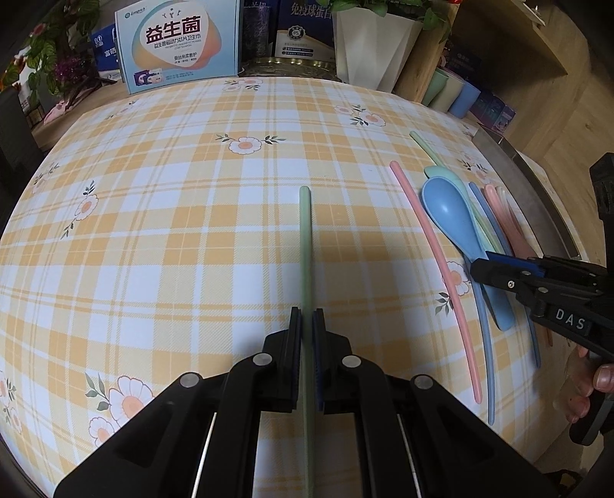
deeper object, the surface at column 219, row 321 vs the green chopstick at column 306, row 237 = green chopstick at column 306, row 237
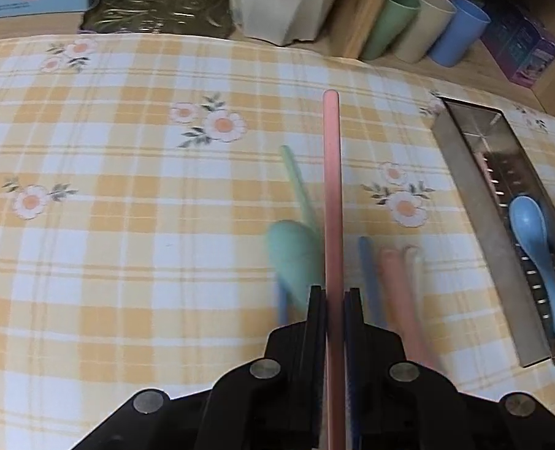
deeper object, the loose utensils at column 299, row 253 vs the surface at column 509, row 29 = surface at column 509, row 29
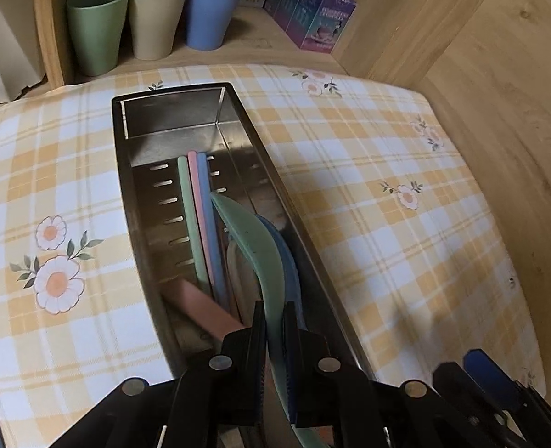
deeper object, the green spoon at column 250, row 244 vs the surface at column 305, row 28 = surface at column 305, row 28
